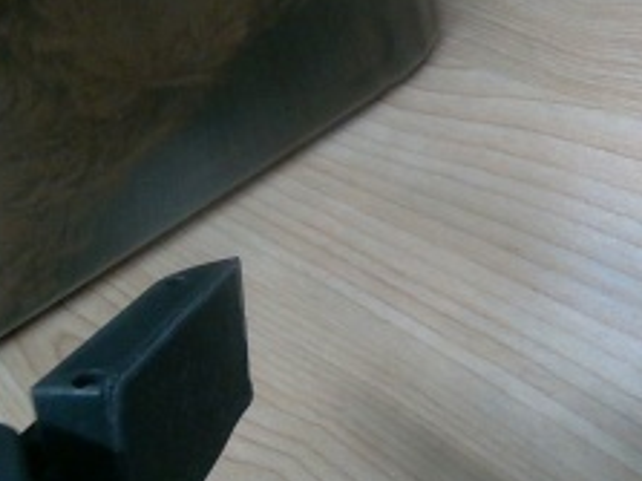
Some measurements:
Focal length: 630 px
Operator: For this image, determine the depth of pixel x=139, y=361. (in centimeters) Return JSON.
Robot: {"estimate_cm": 7.1}
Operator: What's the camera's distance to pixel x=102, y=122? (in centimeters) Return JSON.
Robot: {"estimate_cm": 15.6}
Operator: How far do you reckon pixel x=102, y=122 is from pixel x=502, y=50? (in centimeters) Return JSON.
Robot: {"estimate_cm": 11.2}
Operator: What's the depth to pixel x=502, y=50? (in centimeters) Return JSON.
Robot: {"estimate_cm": 18.4}
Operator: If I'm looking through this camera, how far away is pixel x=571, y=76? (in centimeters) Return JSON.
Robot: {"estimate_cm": 16.8}
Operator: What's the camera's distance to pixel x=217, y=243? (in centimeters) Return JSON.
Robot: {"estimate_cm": 18.2}
